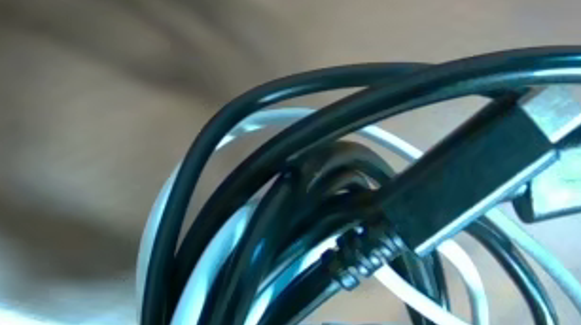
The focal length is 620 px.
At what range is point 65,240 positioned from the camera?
0.486ft

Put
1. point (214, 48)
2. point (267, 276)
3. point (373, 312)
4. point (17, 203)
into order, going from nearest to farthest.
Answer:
1. point (267, 276)
2. point (17, 203)
3. point (214, 48)
4. point (373, 312)

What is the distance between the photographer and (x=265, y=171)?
93 mm

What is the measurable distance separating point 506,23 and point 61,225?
0.597 ft

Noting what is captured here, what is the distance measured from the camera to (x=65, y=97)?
0.474ft

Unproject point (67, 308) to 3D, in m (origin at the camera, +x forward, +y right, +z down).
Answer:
(0.150, -0.058, 0.038)

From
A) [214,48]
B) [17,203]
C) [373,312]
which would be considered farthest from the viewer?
[373,312]

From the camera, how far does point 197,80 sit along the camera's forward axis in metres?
0.17

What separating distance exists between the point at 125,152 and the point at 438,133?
0.387ft

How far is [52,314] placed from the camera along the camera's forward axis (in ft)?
0.48

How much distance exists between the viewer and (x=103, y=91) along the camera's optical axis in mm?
151

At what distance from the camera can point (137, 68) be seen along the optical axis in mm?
156

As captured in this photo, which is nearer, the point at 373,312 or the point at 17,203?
the point at 17,203

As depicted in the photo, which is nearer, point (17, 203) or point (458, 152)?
point (458, 152)

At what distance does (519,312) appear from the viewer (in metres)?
0.27

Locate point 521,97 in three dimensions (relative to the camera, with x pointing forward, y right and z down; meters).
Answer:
(0.095, 0.032, -0.009)

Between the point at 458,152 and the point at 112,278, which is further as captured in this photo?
the point at 112,278

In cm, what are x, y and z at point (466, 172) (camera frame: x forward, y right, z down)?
(9.4, 2.5, 0.2)

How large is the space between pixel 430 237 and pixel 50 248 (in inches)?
3.76

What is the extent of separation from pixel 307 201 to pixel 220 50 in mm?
88

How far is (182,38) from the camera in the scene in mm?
164
